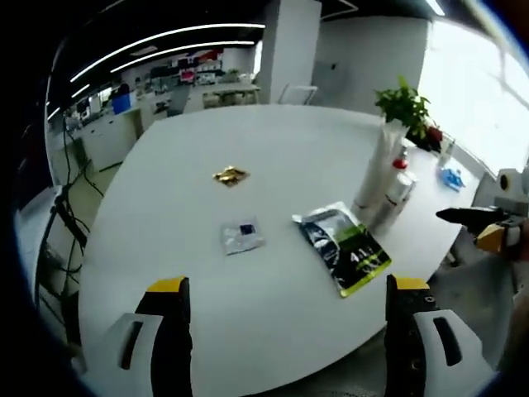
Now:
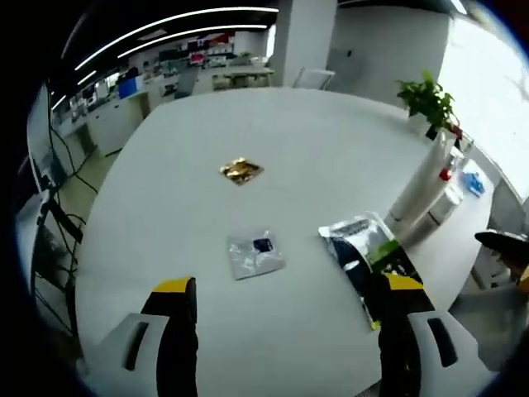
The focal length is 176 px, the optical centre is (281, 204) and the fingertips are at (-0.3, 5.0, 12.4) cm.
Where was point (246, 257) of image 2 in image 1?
[234, 238]
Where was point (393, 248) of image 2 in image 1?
[359, 231]
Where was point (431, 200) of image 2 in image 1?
[388, 187]
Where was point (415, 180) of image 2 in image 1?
[370, 171]
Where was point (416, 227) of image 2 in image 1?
[377, 211]
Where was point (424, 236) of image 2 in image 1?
[385, 217]
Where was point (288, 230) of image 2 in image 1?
[268, 217]
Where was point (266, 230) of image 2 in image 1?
[251, 217]
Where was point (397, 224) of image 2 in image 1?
[362, 211]
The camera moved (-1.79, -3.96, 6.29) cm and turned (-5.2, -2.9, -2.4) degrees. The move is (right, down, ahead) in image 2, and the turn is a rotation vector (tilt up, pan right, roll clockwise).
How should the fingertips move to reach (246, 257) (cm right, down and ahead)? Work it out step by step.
Same point in image 1: (234, 238)
Lens distortion: small
Corrected for the turn = (234, 238) rotated by (5.2, 2.9, 2.4) degrees = (243, 220)
Parallax in y = 220 - 257 = -37 px
Pixels from centre = 220 - 204 = 16 px
Depth = (focal length * move down - pixels from centre * move ahead) / parallax = (176 * (-3.96) - 16 * 6.29) / (-37) = (-696.96 - 100.64) / (-37) = -797.6 / (-37) = 21.6 cm
Right of the camera: about -4.6 cm
Down from the camera: about 6.8 cm
Offset = (right, down, depth) - fingertips = (-4.6, 6.8, 21.6) - (-0.3, 5.0, 12.4) = (-4.3, 1.8, 9.2) cm
Between the fingers? no
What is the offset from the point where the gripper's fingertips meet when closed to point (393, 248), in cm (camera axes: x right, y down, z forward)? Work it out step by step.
Same point in image 1: (359, 231)
Lens distortion: too large to triangulate
Estimated depth: about 22.4 cm
Right of the camera: about 17.3 cm
Down from the camera: about 6.8 cm
Offset = (right, down, depth) - fingertips = (17.3, 6.8, 22.4) - (-0.3, 5.0, 12.4) = (17.6, 1.8, 10.0) cm
Between the fingers? no
